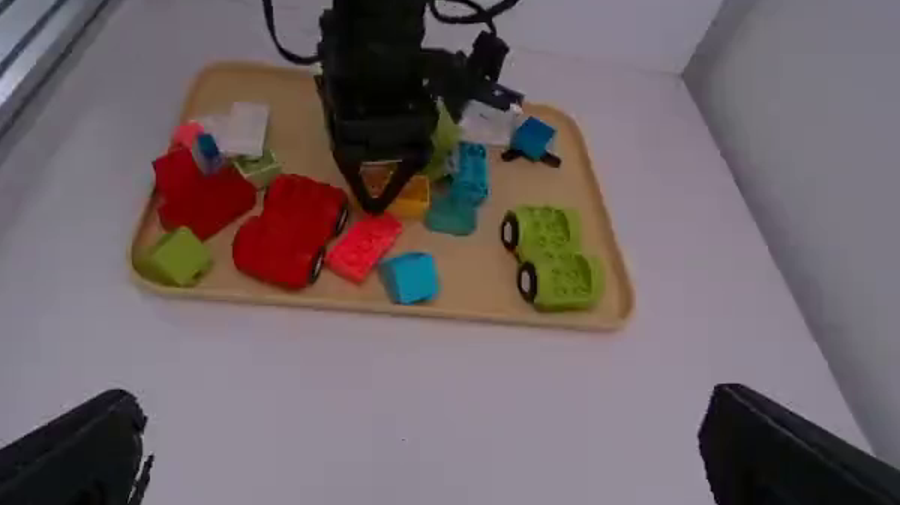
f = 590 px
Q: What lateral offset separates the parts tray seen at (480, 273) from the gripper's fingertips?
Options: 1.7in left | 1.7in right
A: 1.7in right
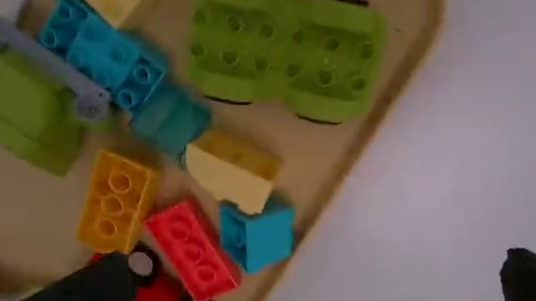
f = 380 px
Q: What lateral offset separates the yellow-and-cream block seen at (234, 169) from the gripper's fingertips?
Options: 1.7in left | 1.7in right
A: 1.7in left
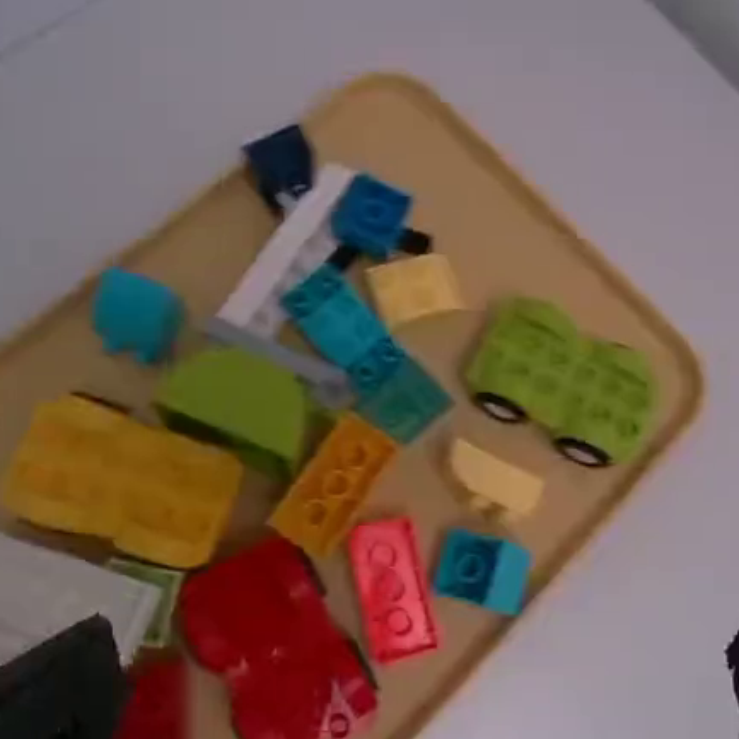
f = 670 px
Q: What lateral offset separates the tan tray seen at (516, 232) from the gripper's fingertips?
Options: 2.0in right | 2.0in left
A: 2.0in right
